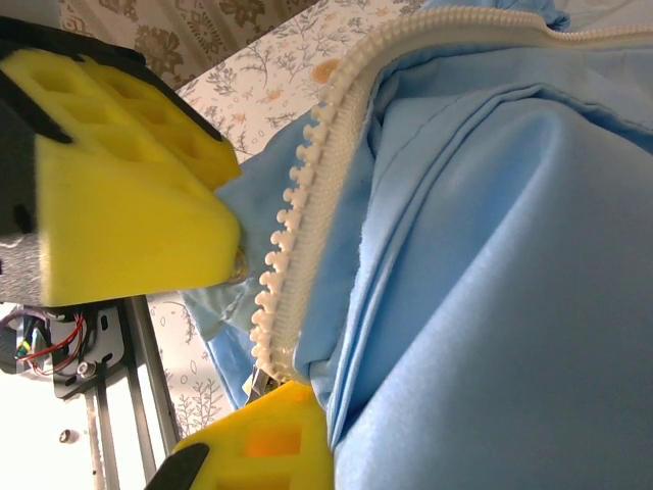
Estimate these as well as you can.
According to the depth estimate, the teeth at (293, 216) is 8.1 centimeters from the camera.
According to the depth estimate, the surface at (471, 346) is 6.0 centimeters from the camera.
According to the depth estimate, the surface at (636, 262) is 6.0 centimeters from the camera.
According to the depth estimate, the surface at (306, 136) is 8.3 centimeters from the camera.
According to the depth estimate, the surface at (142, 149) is 8.3 centimeters from the camera.
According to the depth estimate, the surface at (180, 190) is 7.8 centimeters from the camera.
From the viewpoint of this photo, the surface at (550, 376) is 5.8 centimeters away.
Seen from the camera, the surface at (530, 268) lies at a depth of 6.1 centimeters.
